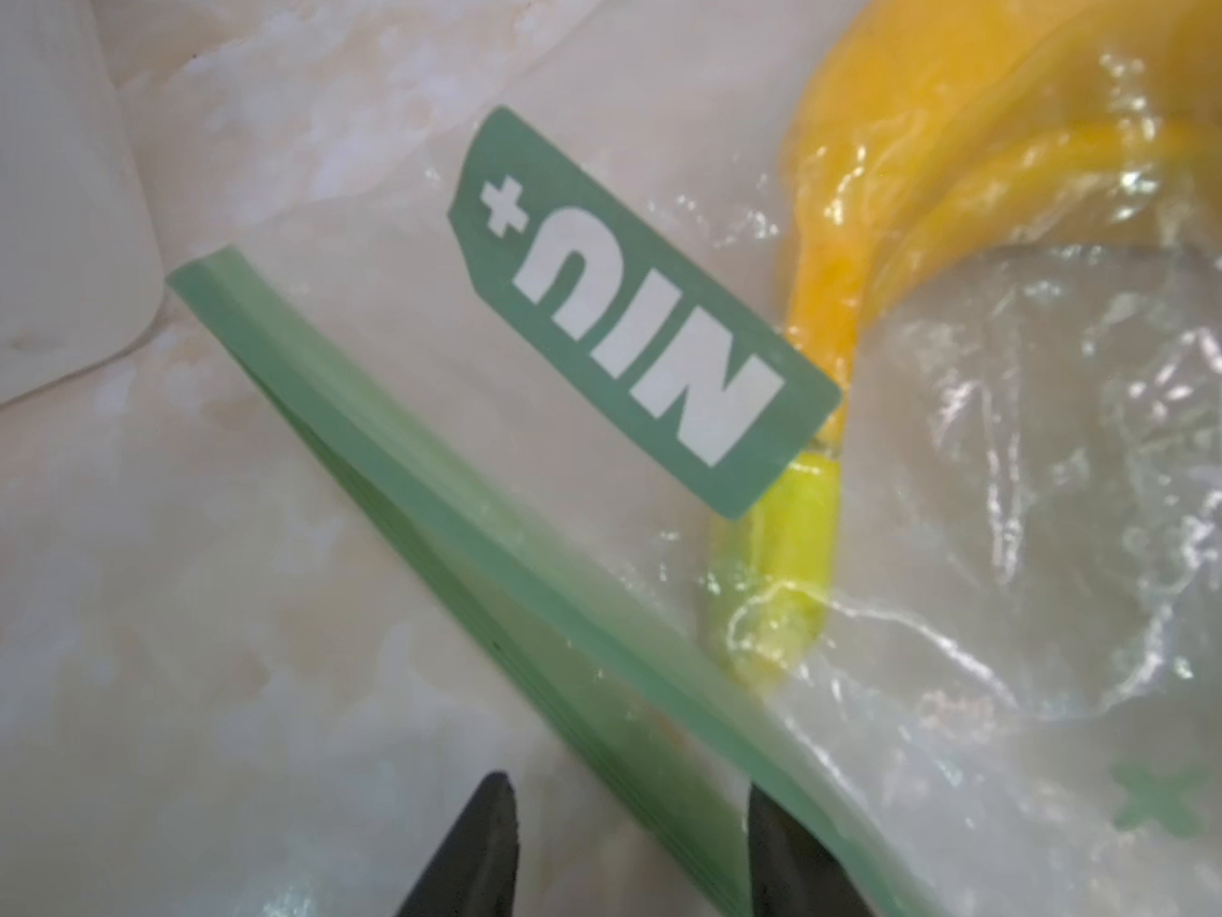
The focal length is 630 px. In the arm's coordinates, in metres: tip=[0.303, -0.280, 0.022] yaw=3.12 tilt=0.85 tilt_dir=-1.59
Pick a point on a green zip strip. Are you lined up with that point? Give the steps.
Green zip strip: pixel (419, 480)
Spot straight below the gripper: (637, 797)
Offset right in the picture ≈ -0.043 m
Offset up in the picture ≈ 0.053 m
Picture right, in the arm's axes = (cos(yaw), sin(yaw)) = (cos(3.12), sin(3.12)) = (-1.000, 0.022)
Picture up, in the arm's axes = (-sin(yaw), cos(yaw)) = (-0.022, -1.000)
Move = offset right × picture right + offset up × picture up = -0.043 × (-1.000, 0.022) + 0.053 × (-0.022, -1.000) = (0.042, -0.054) m
New position = tip + move = (0.303, -0.280) + (0.042, -0.054) = (0.345, -0.334) m
Distance to move = √(0.042² + (-0.054)²) = 0.068 m
Lined up (within 0.02 m)? 0.068 ≥ 0.02, so no
